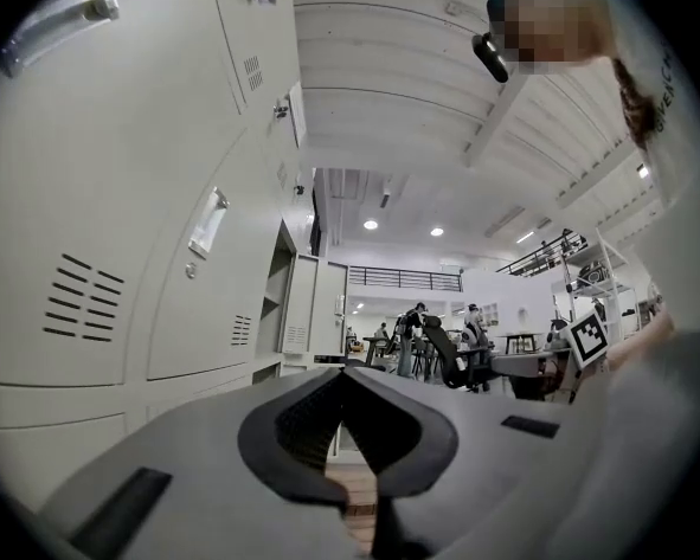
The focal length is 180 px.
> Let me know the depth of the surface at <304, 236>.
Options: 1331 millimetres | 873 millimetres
873 millimetres
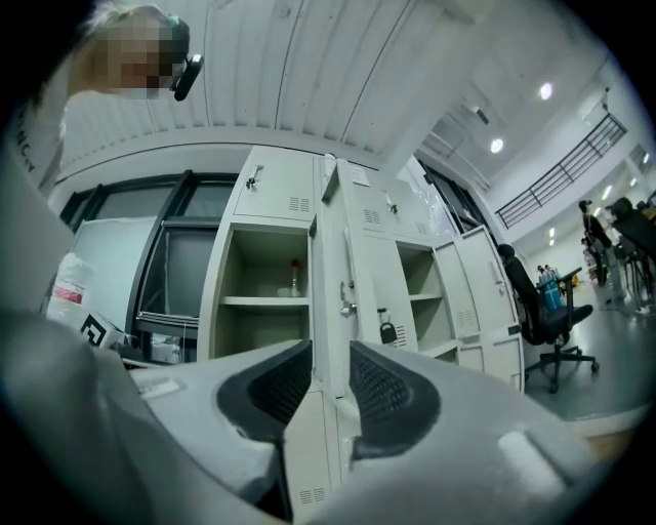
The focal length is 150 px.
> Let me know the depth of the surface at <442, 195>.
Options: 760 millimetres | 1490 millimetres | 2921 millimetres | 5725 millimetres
2921 millimetres
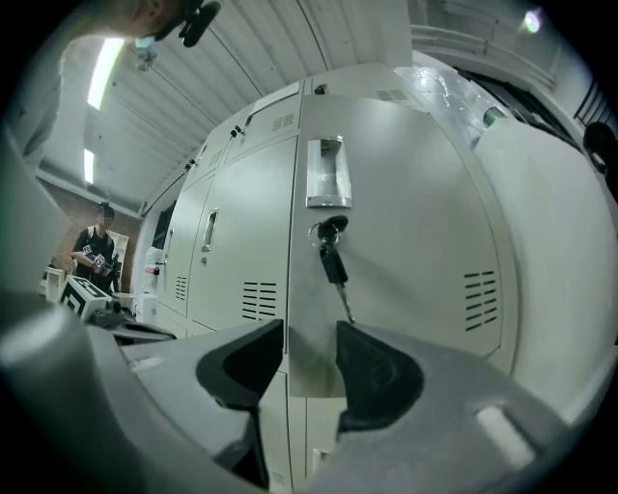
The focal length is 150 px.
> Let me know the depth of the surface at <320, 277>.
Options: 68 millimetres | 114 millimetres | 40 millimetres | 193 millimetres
193 millimetres
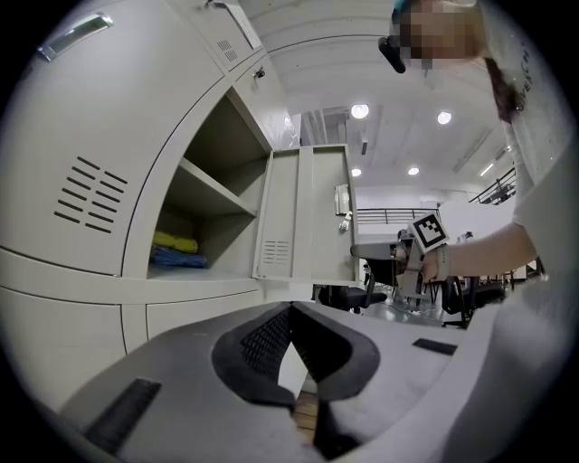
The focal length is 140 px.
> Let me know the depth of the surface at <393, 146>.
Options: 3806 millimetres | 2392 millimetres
3806 millimetres
